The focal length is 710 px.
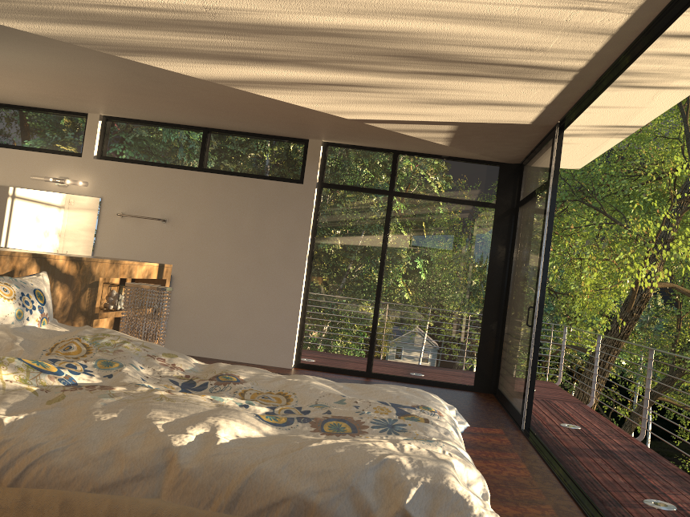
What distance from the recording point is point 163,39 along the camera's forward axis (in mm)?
3581

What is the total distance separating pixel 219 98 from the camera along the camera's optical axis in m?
5.09

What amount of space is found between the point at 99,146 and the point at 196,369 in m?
5.70

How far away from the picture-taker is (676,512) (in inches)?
148

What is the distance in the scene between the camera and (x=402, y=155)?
25.2 ft

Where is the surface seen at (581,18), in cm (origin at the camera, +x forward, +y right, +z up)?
(335, 114, 116)

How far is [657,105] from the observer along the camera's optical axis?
5166 mm

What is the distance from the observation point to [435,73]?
166 inches

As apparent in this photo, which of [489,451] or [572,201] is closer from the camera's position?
[489,451]

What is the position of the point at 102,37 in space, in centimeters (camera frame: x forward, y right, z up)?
(354, -119, 109)

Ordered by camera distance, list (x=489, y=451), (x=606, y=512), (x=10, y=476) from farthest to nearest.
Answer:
(x=489, y=451), (x=606, y=512), (x=10, y=476)

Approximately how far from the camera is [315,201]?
775 centimetres

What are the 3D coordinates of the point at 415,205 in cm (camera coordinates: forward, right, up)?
(766, 76, 58)

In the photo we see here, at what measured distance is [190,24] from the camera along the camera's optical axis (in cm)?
338

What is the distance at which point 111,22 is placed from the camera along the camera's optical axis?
10.9ft

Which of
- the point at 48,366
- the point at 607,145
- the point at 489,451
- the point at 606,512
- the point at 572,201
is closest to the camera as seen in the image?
the point at 48,366

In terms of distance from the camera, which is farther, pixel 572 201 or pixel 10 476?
pixel 572 201

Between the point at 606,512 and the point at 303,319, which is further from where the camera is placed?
the point at 303,319

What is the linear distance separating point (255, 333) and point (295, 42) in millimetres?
4509

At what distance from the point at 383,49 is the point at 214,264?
175 inches

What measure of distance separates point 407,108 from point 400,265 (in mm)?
2837

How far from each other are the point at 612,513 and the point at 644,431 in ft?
8.32

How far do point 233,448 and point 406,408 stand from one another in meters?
0.90
